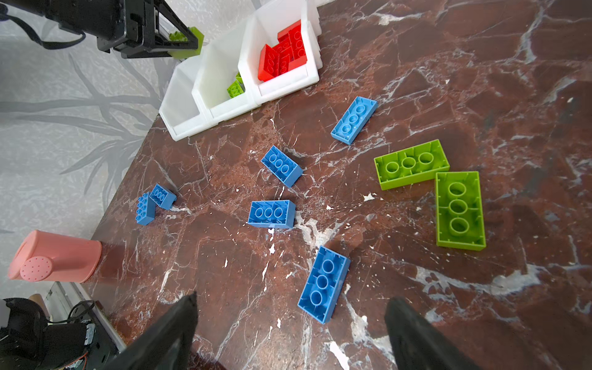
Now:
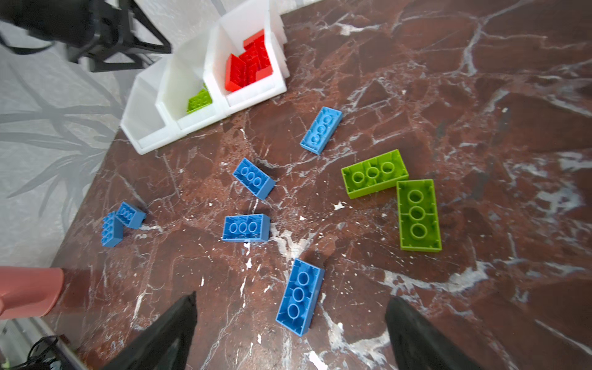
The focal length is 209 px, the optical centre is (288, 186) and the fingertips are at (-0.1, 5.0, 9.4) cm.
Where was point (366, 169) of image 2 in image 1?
[401, 160]
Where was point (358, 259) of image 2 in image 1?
[387, 252]
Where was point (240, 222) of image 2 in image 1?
[265, 207]
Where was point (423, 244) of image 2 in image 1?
[464, 240]
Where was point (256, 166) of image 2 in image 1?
[284, 154]
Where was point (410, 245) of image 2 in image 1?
[449, 240]
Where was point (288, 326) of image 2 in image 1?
[310, 312]
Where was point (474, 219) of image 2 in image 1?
[527, 218]
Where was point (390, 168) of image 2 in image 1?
[428, 159]
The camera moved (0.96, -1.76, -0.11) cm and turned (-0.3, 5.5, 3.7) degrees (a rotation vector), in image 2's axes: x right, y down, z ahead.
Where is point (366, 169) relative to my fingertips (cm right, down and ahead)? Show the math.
Match in image 1: (401, 160)
Lens distortion: small
With the camera's turn undone = (401, 160) rotated by (0.3, -5.5, -3.7) degrees = (375, 154)
Disparity in y = 154 − 169 = -15 px
Pixels from centre = 154 − 186 = -32 px
Depth = (focal length × move down − pixels from centre × move ahead) / disparity = (209 × (-1.76) − (-32) × (-0.11)) / (-15) = (-367.84 − 3.52) / (-15) = -371.36 / (-15) = 24.8 cm
Right of the camera ≈ 9.3 cm
Down from the camera ≈ -1.8 cm
From the fingertips = (right, down, depth) − fingertips = (9.3, -1.8, 24.8) − (-0.1, 5.0, 9.4) = (9.4, -6.8, 15.4) cm
Would closing now pinch that exact spot? no
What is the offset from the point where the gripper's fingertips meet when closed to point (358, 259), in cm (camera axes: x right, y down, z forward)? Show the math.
Match in image 1: (387, 252)
Lens distortion: small
With the camera's turn undone = (387, 252) rotated by (0.3, -5.5, -3.7) degrees = (367, 243)
Disparity in y = 243 − 259 = -16 px
Pixels from centre = 243 − 186 = 57 px
Depth = (focal length × move down − pixels from centre × move ahead) / disparity = (209 × (-1.76) − 57 × (-0.11)) / (-16) = (-367.84 − (-6.27)) / (-16) = -361.57 / (-16) = 22.6 cm
Right of the camera ≈ 7.6 cm
Down from the camera ≈ 7.4 cm
From the fingertips = (right, down, depth) − fingertips = (7.6, 7.4, 22.6) − (-0.1, 5.0, 9.4) = (7.7, 2.4, 13.2) cm
Would closing now pinch that exact spot? no
